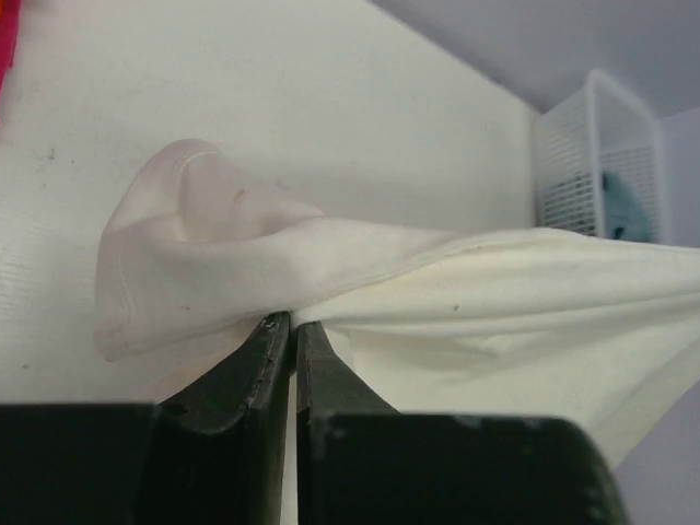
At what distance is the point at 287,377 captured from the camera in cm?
9.1

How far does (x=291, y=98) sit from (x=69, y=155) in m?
0.222

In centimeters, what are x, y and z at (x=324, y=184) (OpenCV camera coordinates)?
(-2.8, -8.0, 48.6)

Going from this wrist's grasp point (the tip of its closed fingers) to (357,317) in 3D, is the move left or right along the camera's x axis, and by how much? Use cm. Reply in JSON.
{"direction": "right", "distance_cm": 2.0}

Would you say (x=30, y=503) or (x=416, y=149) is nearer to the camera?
(x=30, y=503)

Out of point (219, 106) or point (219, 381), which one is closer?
point (219, 381)

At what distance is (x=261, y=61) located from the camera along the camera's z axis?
0.456 m

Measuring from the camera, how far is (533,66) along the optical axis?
28.21 inches

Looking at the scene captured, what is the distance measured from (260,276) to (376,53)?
0.494 metres

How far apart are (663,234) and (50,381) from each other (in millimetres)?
895

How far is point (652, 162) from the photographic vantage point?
2.777ft

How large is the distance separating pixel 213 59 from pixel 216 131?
6.9 centimetres

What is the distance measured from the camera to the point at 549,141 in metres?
0.739

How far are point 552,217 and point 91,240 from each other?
624 millimetres

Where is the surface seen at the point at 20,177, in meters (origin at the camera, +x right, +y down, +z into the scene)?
(-0.228, -0.059, 0.307)

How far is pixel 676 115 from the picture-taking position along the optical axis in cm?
84.4

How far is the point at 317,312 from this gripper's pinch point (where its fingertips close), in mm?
12

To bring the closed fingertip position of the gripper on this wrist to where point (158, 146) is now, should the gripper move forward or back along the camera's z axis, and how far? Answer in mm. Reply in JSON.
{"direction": "forward", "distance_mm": 228}

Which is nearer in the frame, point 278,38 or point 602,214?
point 278,38

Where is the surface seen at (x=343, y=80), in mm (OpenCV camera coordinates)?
(-8, -201, 526)

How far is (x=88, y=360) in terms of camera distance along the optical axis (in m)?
0.320

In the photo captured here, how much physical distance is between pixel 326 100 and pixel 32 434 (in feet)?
1.666

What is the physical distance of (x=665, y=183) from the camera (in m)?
0.842

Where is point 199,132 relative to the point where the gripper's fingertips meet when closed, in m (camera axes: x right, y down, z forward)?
(-0.113, -0.131, 0.254)

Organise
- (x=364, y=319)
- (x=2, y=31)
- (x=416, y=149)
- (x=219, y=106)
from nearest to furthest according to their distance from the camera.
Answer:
(x=364, y=319), (x=2, y=31), (x=219, y=106), (x=416, y=149)

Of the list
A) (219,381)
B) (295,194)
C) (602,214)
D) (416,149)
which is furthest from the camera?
(602,214)

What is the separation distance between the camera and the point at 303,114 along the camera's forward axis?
18.95 inches
